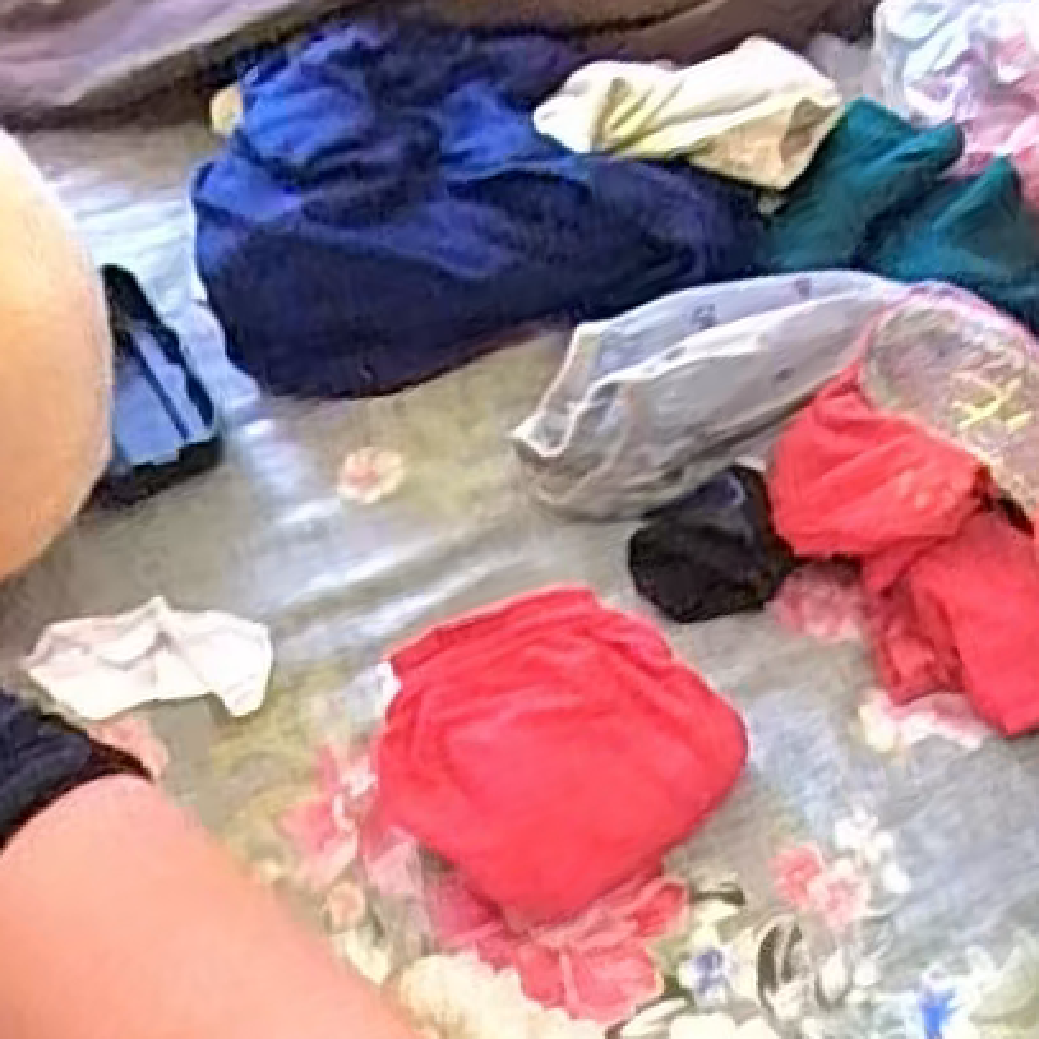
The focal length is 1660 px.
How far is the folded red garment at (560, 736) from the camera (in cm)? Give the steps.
Opposite edges: (423, 633), (659, 868)
Physical size ≈ 10.3 cm
Apparent size = √((659 - 423)² + (868 - 633)²) = 333 px
Distance from the camera = focal length · physical size / apparent size = 1660 · 10.3 / 333 = 51.3 cm
